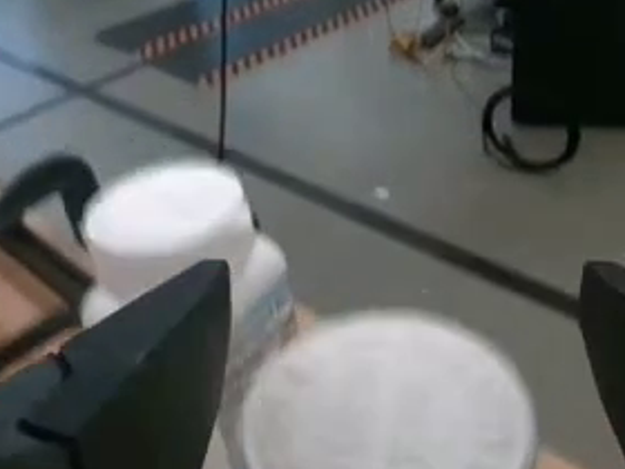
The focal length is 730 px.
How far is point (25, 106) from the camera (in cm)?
295.0
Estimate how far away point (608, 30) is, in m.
2.148
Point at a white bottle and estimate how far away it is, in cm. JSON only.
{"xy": [168, 215], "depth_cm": 17.5}
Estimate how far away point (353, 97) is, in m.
2.720
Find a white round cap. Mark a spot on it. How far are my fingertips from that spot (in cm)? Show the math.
Where the fingertips would meet: at (414, 289), depth: about 10.9 cm
White round cap: at (387, 414), depth: about 10.8 cm
Ahead = object depth - fingertip depth = 10.8 - 10.9 = -0.1 cm
Right of the fingertips: about -0.4 cm
Down from the fingertips: about 1.9 cm
Distance = sqrt(ahead^2 + right^2 + down^2) = sqrt((-0.1)^2 + (-0.4)^2 + 1.9^2) = 1.9 cm
